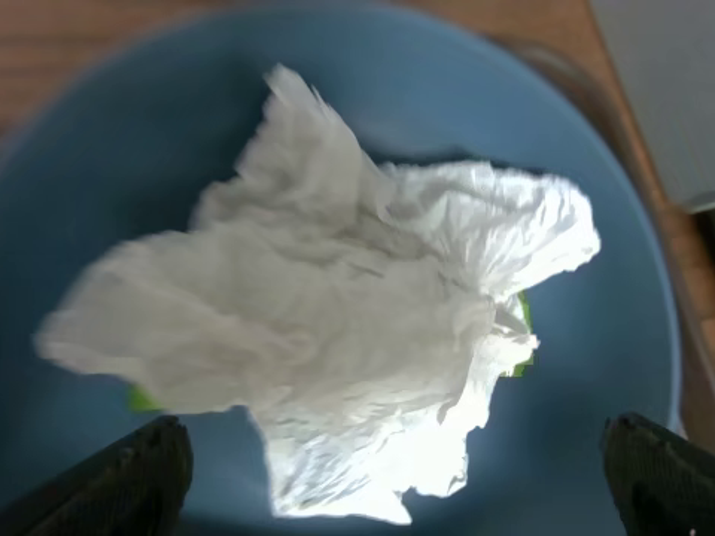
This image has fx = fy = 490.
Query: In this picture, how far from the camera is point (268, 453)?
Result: The distance between the lens and point (268, 453) is 13.7 centimeters.
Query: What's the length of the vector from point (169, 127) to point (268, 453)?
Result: As the crow flies, point (169, 127) to point (268, 453) is 10.3 centimeters.
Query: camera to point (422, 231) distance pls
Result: The distance between the camera and point (422, 231) comes out to 16.1 centimeters.
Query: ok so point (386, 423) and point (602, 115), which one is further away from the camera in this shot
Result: Seen from the camera, of point (386, 423) and point (602, 115) the further one is point (602, 115).
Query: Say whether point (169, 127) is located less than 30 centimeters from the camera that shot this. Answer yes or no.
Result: Yes.
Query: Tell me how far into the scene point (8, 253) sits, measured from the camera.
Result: From the viewpoint of this photo, point (8, 253) is 12.8 centimeters away.
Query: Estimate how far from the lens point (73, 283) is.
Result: Looking through the camera, point (73, 283) is about 14.6 centimeters away.
